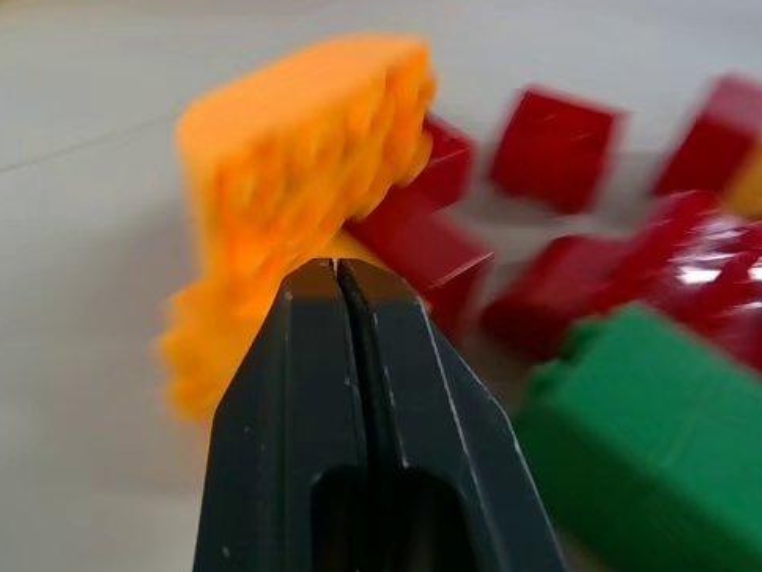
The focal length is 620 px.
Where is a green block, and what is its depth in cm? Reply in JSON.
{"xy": [658, 445], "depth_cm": 9.5}
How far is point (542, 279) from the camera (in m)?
0.145
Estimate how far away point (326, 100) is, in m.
0.119
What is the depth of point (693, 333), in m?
0.124
